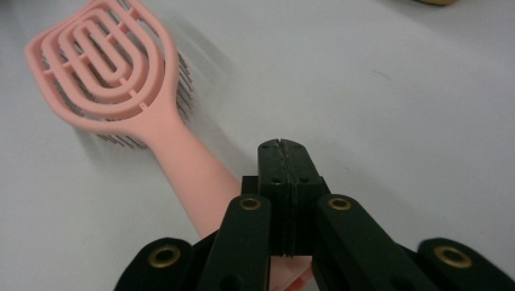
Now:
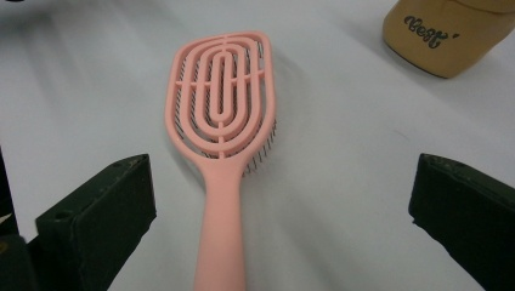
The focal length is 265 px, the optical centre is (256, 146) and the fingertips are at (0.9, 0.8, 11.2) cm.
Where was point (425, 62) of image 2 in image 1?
out of view
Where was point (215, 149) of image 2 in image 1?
[132, 105]
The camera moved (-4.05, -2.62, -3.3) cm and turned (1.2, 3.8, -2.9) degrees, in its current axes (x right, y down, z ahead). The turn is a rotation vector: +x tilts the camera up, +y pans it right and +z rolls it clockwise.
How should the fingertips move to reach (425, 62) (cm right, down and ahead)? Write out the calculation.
In image 1: out of view, so can't triangulate
Depth: about 20.5 cm
Right of the camera: about 13.3 cm
Down from the camera: about -6.6 cm
From the fingertips = (right, down, depth) - fingertips = (13.3, -6.6, 20.5) - (0.9, 0.8, 11.2) = (12.4, -7.4, 9.3) cm
Between the fingers? no
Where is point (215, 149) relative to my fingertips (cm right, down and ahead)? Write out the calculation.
In image 1: (132, 105)
Lens distortion: small
With the camera's turn undone = (132, 105) rotated by (-1.2, -3.8, 2.9) degrees = (113, 103)
Parallax in x = 113 - 215 = -102 px
Pixels from centre = 113 - 256 = -143 px
Depth = (focal length * move right - pixels from centre * move ahead) / parallax = (265 * (-4.05) - (-143) * (-3.3)) / (-102) = (-1073.25 - 471.9) / (-102) = -1545.15 / (-102) = 15.1 cm
Right of the camera = (x - centre x) * depth / focal length = (215 - 256) * 15.1 / 265 = -2.3 cm
Down from the camera = (y - centre y) * depth / focal length = (149 - 146) * 15.1 / 265 = 0.2 cm
From the fingertips = (right, down, depth) - fingertips = (-2.3, 0.2, 15.1) - (0.9, 0.8, 11.2) = (-3.2, -0.6, 3.9) cm
Between the fingers? no
